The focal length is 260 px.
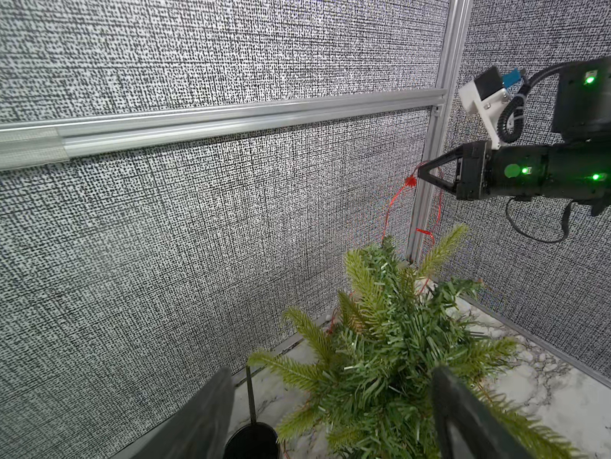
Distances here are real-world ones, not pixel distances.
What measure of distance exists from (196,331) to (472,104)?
1.789 ft

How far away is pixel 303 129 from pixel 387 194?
12.45 inches

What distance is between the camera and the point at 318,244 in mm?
592

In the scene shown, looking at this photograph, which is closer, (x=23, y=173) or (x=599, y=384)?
(x=23, y=173)

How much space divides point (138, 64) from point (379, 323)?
0.366m

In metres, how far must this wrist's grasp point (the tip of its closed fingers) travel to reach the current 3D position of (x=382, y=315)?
0.147

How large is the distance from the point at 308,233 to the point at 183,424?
492mm

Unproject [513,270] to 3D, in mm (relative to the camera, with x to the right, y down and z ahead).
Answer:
(534, 98, 612)

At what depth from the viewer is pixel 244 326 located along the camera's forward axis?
0.549 metres

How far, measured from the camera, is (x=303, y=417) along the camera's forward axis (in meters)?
0.250

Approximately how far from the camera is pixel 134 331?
1.400 feet

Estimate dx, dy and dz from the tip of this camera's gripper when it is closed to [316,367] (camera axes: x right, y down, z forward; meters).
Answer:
(0.004, 0.082, 0.169)

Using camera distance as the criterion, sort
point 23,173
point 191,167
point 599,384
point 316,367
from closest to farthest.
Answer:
point 316,367
point 23,173
point 191,167
point 599,384

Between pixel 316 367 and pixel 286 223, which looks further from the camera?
pixel 286 223

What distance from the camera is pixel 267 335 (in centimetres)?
59.4

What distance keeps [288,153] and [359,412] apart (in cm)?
37.2

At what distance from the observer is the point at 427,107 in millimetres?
627

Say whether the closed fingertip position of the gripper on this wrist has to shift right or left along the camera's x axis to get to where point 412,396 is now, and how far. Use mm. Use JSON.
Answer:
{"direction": "right", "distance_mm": 85}

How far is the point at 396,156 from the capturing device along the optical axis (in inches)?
24.90

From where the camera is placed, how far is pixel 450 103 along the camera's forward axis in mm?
617

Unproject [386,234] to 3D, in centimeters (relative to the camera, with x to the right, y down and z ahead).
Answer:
(24.1, 1.5, 73.6)

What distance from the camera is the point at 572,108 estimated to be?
0.215 m

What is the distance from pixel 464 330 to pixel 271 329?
459mm

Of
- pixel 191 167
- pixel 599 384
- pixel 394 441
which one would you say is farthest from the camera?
pixel 599 384

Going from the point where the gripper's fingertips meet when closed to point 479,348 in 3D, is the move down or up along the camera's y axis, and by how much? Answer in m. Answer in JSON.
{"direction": "down", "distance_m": 0.043}

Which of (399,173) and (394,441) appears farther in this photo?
(399,173)

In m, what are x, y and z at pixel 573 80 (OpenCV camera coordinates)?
(0.240, -0.124, 0.210)
